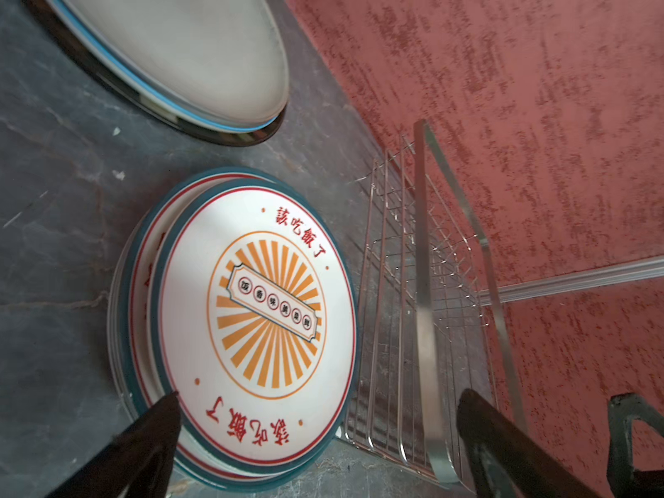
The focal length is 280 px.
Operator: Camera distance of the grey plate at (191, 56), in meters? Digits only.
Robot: 0.208
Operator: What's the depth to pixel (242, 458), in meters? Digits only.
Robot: 0.149
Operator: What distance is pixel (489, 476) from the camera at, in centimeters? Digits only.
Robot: 8.3
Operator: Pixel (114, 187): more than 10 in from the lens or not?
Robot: No.
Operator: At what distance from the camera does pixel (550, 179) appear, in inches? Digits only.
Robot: 23.4
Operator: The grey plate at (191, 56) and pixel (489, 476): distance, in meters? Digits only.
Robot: 0.281
